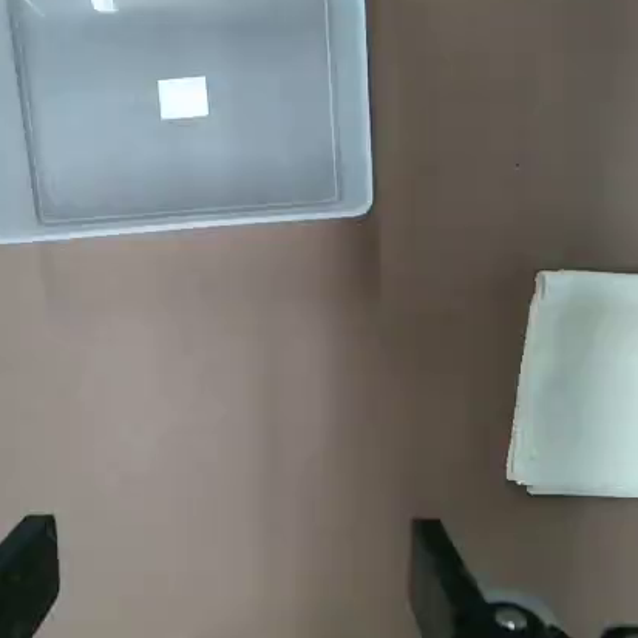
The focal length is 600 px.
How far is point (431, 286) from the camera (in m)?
0.606
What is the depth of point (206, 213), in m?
0.589
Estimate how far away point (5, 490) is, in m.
0.634
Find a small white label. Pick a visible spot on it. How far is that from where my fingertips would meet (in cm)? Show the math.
Where the fingertips would meet: at (238, 527), depth ≈ 15.6 cm
Small white label: at (183, 96), depth ≈ 56.9 cm
Ahead = object depth - fingertip depth = 56.9 - 15.6 = 41.3 cm
Right of the fingertips ≈ -7.4 cm
Down from the fingertips ≈ -27.6 cm
Straight-line distance = √(ahead² + right² + down²) = √(41.3² + (-7.4)² + (-27.6)²) = 50.2 cm
